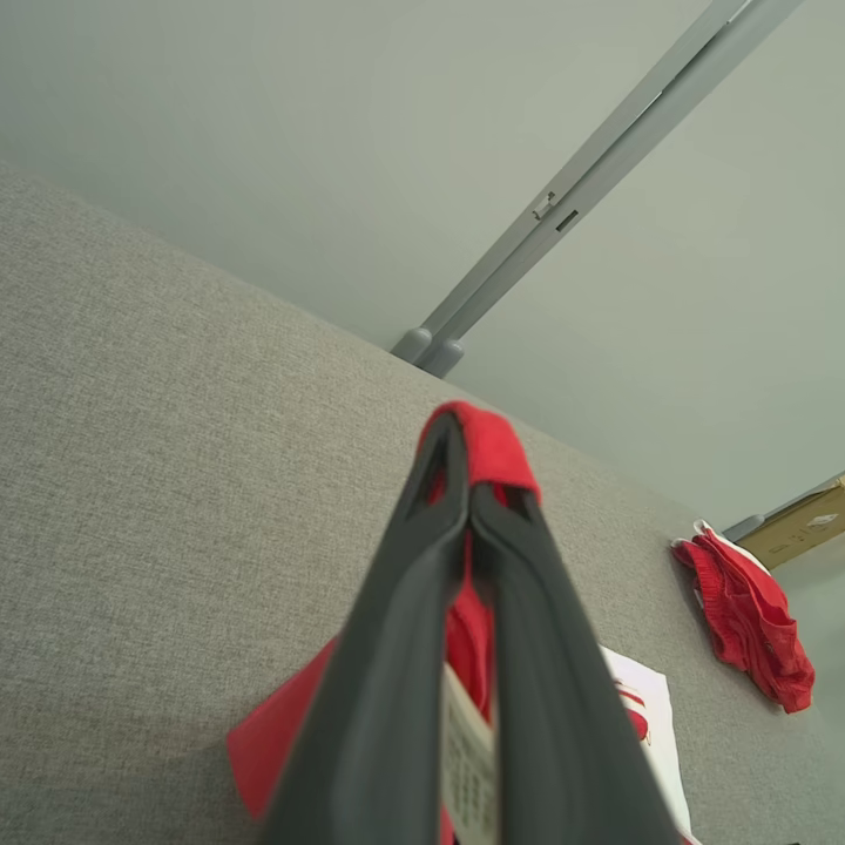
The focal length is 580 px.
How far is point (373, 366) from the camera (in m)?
0.44
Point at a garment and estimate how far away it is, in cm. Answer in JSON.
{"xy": [755, 629], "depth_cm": 49.3}
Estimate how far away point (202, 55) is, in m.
0.51
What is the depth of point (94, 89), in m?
0.52
